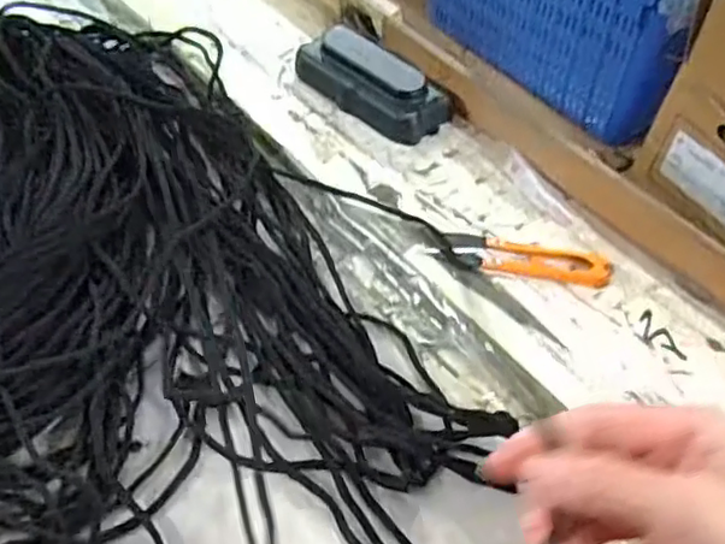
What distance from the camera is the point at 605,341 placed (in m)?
0.38

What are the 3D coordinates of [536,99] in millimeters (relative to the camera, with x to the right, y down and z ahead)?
(363, -361, 1555)

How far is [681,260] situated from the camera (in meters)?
1.37

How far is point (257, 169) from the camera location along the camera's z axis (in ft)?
1.49

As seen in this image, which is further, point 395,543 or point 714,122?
point 714,122

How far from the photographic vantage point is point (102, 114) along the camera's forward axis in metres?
0.46

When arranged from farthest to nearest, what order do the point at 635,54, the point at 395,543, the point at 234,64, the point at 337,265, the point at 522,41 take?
1. the point at 522,41
2. the point at 635,54
3. the point at 234,64
4. the point at 337,265
5. the point at 395,543

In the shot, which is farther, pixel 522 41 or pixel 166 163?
pixel 522 41

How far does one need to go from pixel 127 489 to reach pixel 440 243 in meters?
0.20

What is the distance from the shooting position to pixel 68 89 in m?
0.46

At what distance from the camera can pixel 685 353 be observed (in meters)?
0.38

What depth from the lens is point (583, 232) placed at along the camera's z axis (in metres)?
0.42

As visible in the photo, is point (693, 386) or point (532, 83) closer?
point (693, 386)

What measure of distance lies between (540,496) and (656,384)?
13.2cm

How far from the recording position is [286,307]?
38.9cm

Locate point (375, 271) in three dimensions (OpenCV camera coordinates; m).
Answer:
(0.007, 0.000, 0.418)

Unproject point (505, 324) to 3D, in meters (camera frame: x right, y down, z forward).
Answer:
(0.074, 0.027, 0.386)

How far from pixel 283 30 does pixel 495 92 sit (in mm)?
1138

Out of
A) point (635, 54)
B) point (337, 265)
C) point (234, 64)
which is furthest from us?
point (635, 54)

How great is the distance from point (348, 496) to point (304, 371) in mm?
67

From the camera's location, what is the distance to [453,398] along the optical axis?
1.228 ft

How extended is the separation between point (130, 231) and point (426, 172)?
0.18 metres

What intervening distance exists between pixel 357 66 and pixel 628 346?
0.24 m
